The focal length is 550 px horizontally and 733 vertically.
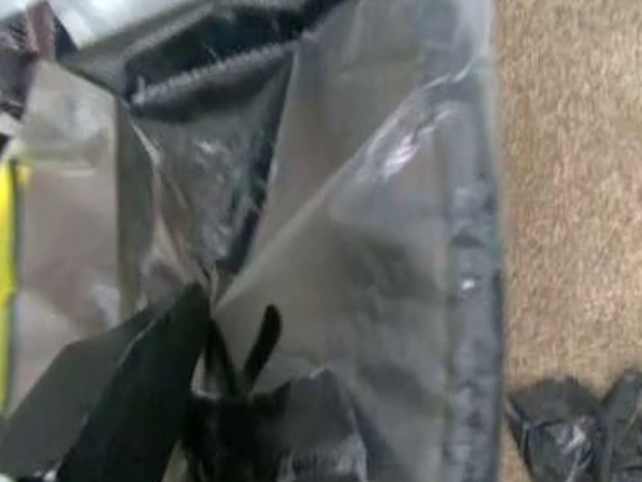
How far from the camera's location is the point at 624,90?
0.341 meters

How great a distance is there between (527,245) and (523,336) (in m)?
0.043

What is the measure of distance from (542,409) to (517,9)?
0.196m

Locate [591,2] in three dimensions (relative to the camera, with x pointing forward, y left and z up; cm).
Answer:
(35.6, -17.8, 11.8)

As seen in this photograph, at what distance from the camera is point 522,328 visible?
32.1 centimetres

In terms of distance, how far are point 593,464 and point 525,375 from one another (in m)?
0.053

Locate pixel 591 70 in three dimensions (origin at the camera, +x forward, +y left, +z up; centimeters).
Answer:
(34.7, -17.5, 8.3)

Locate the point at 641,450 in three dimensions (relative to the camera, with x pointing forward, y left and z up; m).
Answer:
(0.293, -0.183, -0.089)

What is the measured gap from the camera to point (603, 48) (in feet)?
1.143

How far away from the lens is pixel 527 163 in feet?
1.119

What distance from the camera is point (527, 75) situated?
35.2 cm

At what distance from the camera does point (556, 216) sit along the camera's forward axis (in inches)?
13.04

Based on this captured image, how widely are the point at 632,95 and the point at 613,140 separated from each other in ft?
0.086

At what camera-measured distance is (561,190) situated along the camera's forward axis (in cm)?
33.4

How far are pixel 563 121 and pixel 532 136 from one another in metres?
0.021

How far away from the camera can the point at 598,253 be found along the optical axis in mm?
322

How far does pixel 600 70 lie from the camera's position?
346 millimetres
